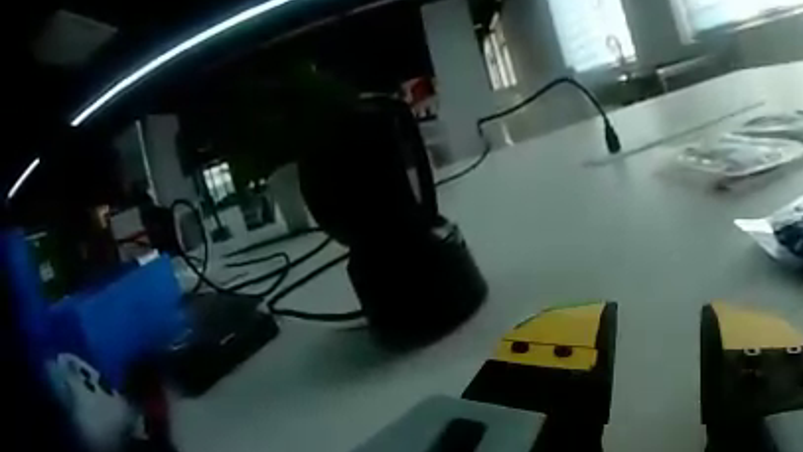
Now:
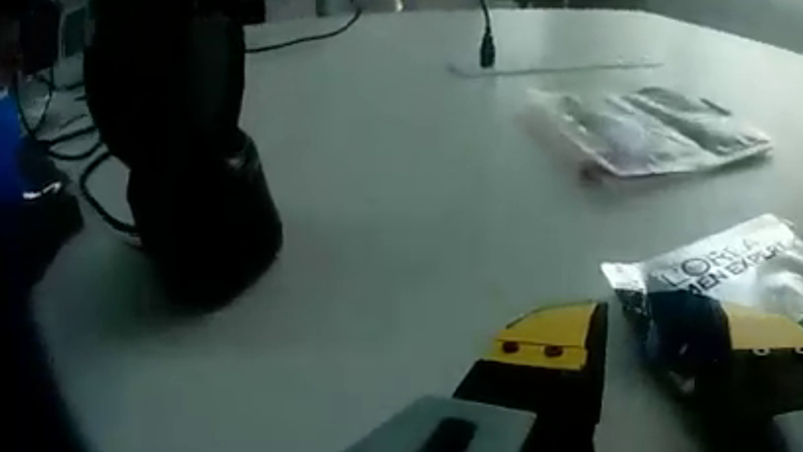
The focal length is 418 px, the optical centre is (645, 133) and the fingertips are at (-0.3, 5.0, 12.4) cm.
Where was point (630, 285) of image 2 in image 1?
[760, 229]
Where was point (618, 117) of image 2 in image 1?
[733, 145]
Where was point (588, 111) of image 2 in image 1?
[708, 150]
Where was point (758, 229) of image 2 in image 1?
out of view
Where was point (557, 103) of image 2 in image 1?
[681, 152]
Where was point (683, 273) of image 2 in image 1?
[797, 212]
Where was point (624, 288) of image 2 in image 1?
[756, 231]
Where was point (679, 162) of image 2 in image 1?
[787, 156]
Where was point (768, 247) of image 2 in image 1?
out of view
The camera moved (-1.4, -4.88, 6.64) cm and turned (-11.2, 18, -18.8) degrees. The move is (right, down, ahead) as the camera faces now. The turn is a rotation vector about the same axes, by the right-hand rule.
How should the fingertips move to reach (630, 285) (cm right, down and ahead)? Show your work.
In image 1: (760, 229)
Lens distortion: small
With the camera's turn undone = (760, 229) rotated by (11.2, -18, 18.8) degrees = (605, 154)
Disparity in y = 154 - 285 = -131 px
Pixels from centre = 154 - 133 = 21 px
Depth = (focal length × move down - pixels from centre × move ahead) / disparity = (418 × (-4.88) - 21 × 6.64) / (-131) = (-2039.84 - 139.44) / (-131) = -2179.28 / (-131) = 16.6 cm
Right of the camera ≈ -0.6 cm
Down from the camera ≈ 6.3 cm
From the fingertips = (right, down, depth) - fingertips = (-0.6, 6.3, 16.6) - (-0.3, 5.0, 12.4) = (-0.3, 1.3, 4.2) cm
If I closed now, would that point be between the fingertips? no
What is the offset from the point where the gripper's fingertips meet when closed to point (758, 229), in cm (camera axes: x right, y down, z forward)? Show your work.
In image 1: out of view, so can't triangulate
Depth by eye ≈ 20.6 cm
Right of the camera ≈ 5.9 cm
Down from the camera ≈ 5.0 cm
From the fingertips = (right, down, depth) - fingertips = (5.9, 5.0, 20.6) - (-0.3, 5.0, 12.4) = (6.2, 0.0, 8.2) cm
If I closed now, would that point be between the fingertips? no
